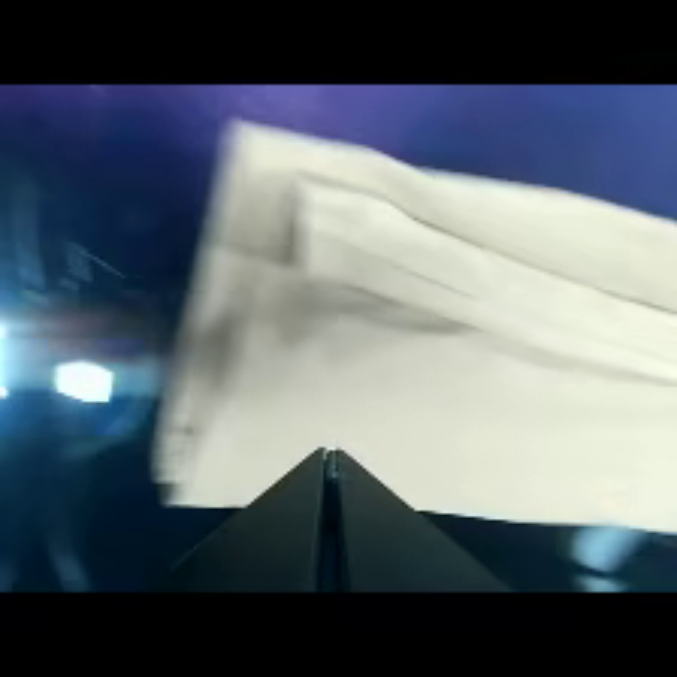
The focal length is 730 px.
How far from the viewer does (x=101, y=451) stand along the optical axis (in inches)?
11.96

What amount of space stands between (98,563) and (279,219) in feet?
0.545

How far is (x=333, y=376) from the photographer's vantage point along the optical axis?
0.325 m

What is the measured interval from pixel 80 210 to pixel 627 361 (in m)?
0.277

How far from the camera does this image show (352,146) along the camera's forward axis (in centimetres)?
31.7

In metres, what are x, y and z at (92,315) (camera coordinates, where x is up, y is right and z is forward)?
(0.014, -0.090, 0.293)

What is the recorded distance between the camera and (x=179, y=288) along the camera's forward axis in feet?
0.994

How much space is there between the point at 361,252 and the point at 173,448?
0.118m

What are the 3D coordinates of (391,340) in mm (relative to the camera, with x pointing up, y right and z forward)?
(5, 34, 331)

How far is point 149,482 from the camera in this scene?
0.312 m

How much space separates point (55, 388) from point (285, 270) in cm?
10.6

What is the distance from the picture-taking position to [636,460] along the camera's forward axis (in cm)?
39.0

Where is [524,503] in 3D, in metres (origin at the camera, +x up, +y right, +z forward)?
(-0.079, 0.108, 0.374)

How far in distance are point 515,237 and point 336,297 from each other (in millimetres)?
94

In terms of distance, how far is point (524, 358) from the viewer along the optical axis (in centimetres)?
35.7

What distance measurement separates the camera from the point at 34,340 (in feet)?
0.944

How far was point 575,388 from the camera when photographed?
370 mm

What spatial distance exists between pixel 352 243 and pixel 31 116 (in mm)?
137
